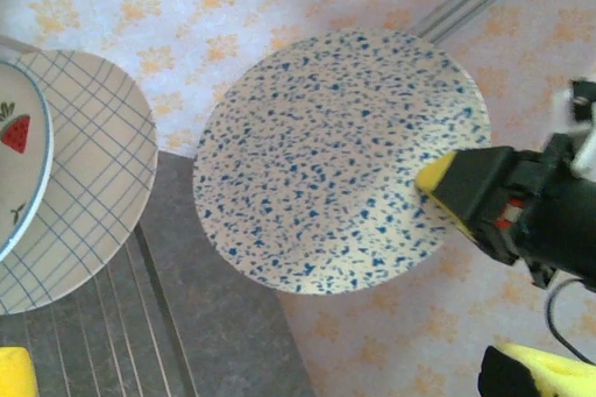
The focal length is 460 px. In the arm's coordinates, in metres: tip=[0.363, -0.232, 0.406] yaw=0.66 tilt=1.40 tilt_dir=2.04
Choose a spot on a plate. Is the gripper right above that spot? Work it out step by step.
Plate: pixel (316, 146)
Where the gripper would land: below the image
Offset right in the image ≈ 0.137 m
Offset up in the image ≈ 0.289 m
Image right, in the arm's axes = (cos(yaw), sin(yaw)) = (cos(0.66), sin(0.66)) = (0.790, 0.613)
Image up, in the arm's axes = (-sin(yaw), cos(yaw)) = (-0.613, 0.790)
Move = offset right · image right + offset up · image up = 0.137 · (0.790, 0.613) + 0.289 · (-0.613, 0.790) = (-0.069, 0.312) m
Target = tip + move = (0.363, -0.232) + (-0.069, 0.312) = (0.294, 0.080) m
Length of the move = √((-0.069)² + 0.312²) = 0.320 m
Lined up (within 0.02 m)? 0.320 ≥ 0.02, so no
